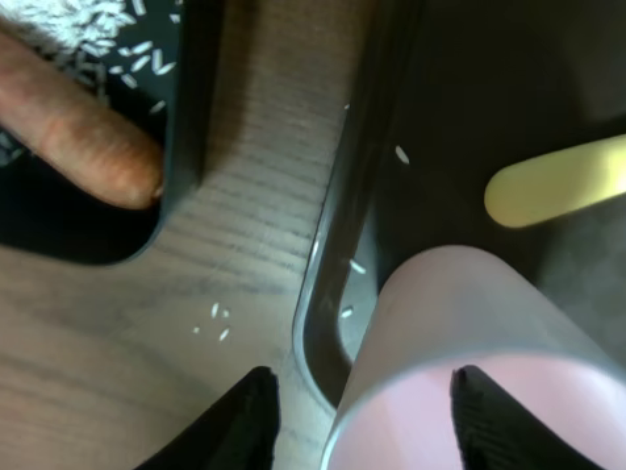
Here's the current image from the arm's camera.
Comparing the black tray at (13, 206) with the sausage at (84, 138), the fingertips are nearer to the sausage.
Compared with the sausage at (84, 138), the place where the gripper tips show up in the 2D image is lower.
